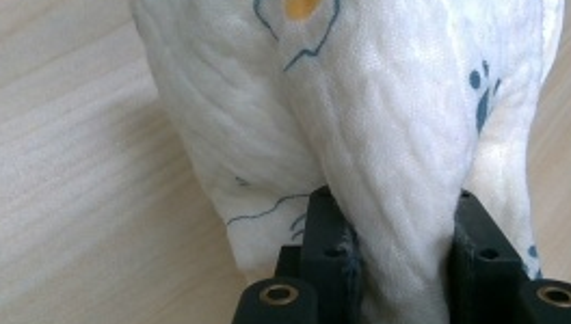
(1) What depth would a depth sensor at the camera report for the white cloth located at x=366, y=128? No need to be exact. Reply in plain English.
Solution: 3 inches from the camera.
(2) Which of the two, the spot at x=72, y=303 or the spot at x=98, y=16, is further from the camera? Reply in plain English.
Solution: The spot at x=98, y=16 is farther.
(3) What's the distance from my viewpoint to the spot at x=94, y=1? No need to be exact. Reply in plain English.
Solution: Somewhere near 8 inches.
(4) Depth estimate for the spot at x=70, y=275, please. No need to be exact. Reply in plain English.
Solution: I'd estimate 6 inches.
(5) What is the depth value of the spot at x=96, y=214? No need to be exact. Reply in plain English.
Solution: It's about 7 inches away.
